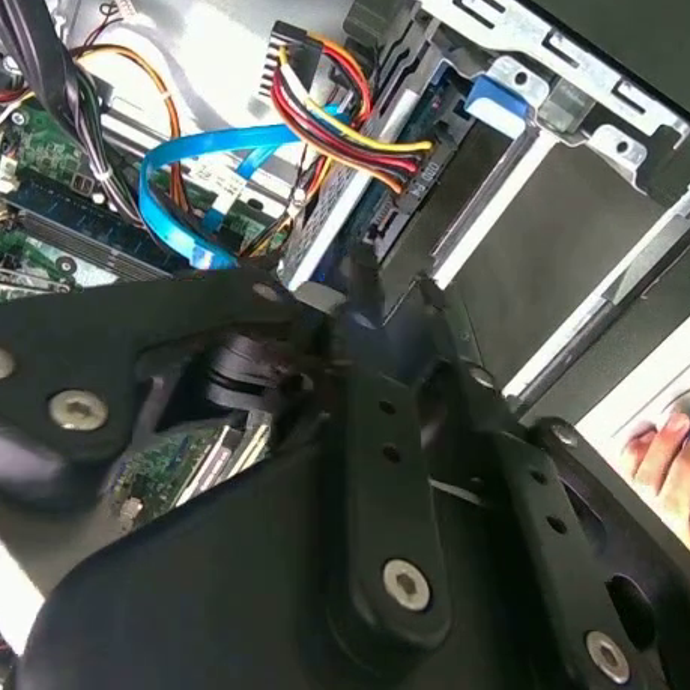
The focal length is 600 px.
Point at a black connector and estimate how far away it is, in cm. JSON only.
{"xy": [304, 47], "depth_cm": 17.2}
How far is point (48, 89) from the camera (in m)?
0.205
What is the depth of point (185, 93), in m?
0.307
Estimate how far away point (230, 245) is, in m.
0.329
